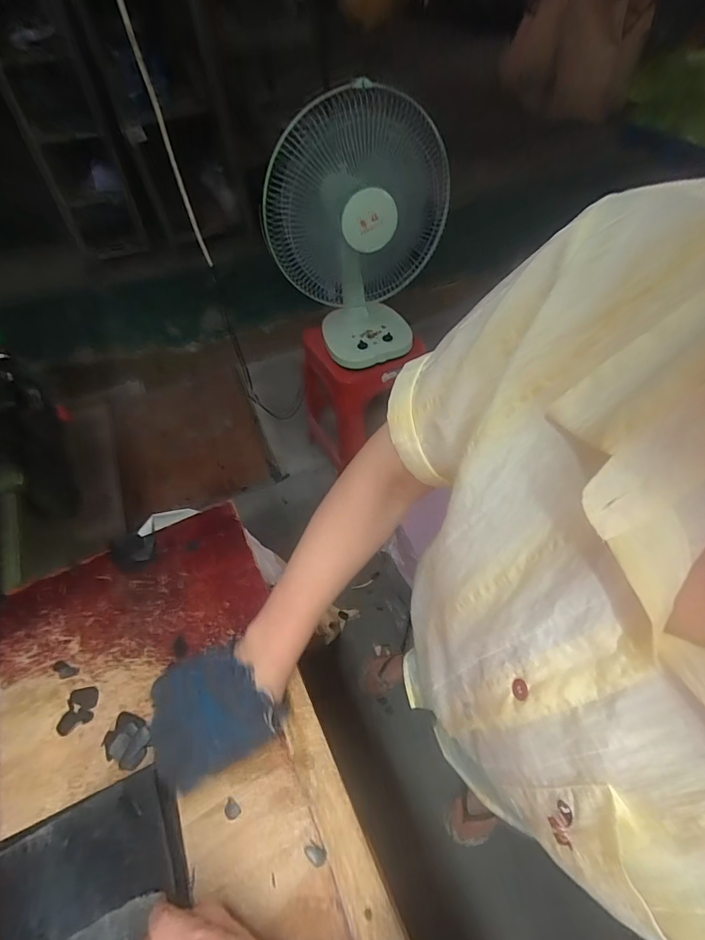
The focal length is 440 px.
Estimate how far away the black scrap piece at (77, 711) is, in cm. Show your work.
Endpoints: (88, 686), (66, 736)
Actual size ≈ 5.2 cm
Size in pixels = √((88 - 66)² + (736 - 686)²) = 55 px
Distance from the camera = focal length × actual size / size in pixels = 440 × 5.2 / 55 = 41.6 cm
